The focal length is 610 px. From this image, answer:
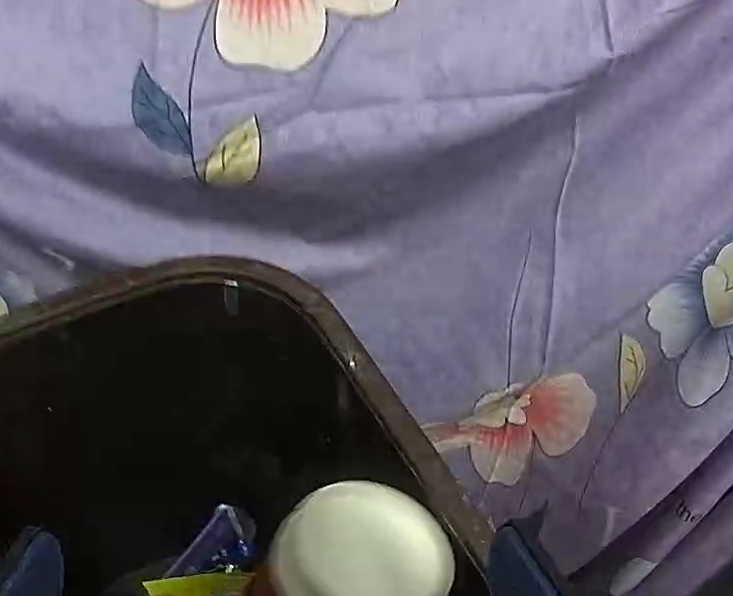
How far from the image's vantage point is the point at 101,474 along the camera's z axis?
1.105 ft

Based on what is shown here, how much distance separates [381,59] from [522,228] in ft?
0.432

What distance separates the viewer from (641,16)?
27.5 cm

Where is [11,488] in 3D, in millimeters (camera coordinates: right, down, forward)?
(-193, 102, 282)

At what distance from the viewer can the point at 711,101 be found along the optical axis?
0.966ft

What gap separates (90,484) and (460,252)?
0.276 m

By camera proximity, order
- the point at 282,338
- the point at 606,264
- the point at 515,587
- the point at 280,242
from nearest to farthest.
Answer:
1. the point at 515,587
2. the point at 282,338
3. the point at 606,264
4. the point at 280,242

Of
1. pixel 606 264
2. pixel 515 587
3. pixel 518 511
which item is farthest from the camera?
pixel 518 511

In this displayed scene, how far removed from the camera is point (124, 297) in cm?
28.1

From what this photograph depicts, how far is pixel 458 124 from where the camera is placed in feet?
1.041

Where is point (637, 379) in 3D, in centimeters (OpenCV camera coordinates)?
(19.3, 5.2, 39.9)

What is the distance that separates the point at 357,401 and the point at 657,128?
23.0 cm

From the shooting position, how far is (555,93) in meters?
0.301

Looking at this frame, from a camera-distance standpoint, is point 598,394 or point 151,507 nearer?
point 151,507

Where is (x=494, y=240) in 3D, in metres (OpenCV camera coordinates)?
(0.080, -0.037, 0.376)

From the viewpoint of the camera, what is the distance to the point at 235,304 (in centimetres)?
30.1

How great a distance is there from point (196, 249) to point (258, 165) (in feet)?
0.288

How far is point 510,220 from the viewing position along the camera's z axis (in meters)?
0.365

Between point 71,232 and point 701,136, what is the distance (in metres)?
0.399

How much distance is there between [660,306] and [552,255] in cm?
8.8

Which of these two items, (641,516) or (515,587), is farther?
(641,516)

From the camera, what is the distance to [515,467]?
1.609 feet

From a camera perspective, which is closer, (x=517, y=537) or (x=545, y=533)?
(x=517, y=537)
